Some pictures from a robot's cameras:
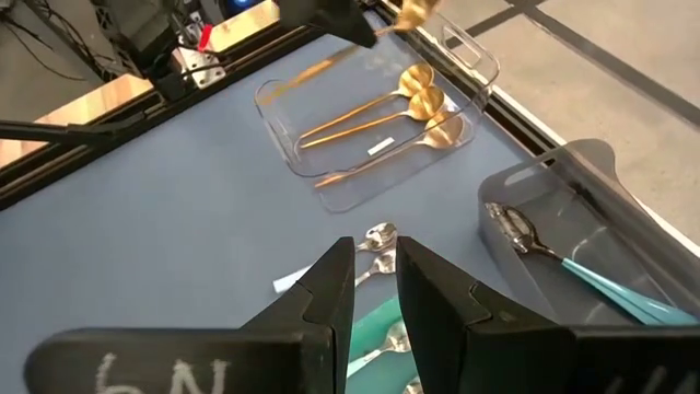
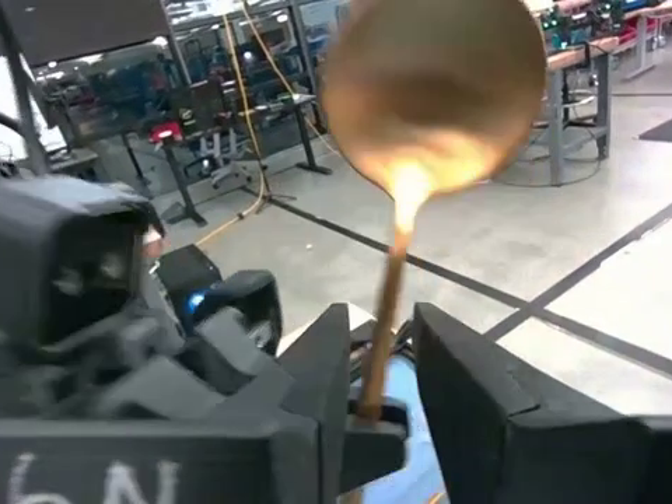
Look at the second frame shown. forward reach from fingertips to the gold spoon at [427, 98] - 0.06 metres
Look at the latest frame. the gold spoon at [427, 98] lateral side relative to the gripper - right
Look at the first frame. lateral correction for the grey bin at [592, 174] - 0.24 metres to the right
